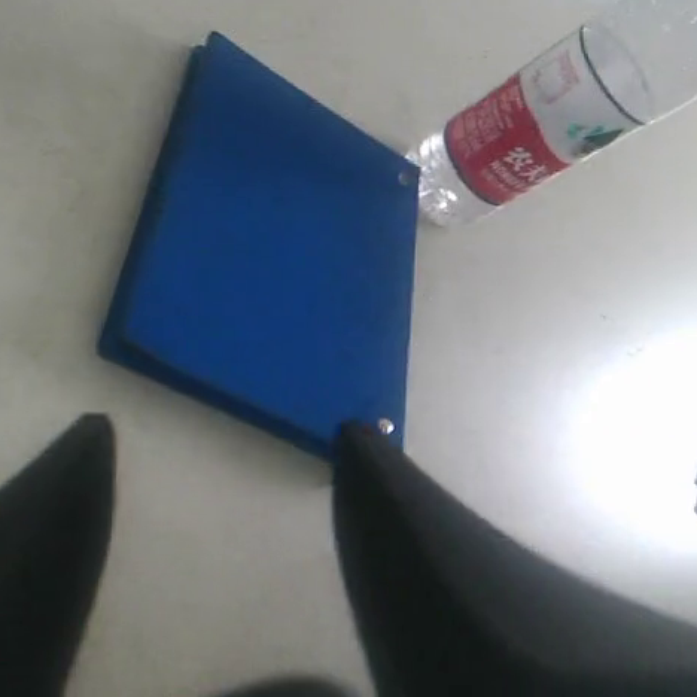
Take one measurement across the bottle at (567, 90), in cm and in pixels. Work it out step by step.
Real size ≈ 6.1 cm
Endpoints: (546, 52), (599, 148)
Size in the image = √((599 − 546)² + (148 − 52)²) = 110 px
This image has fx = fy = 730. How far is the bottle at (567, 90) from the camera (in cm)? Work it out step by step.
Depth = focal length × real size / size in the image = 730 × 6.1 / 110 = 40.5 cm
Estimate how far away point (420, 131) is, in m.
0.524
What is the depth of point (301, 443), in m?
0.335
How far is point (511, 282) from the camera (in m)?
0.515
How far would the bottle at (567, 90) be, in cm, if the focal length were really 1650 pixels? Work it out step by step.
Depth = focal length × real size / size in the image = 1650 × 6.1 / 110 = 91.5 cm
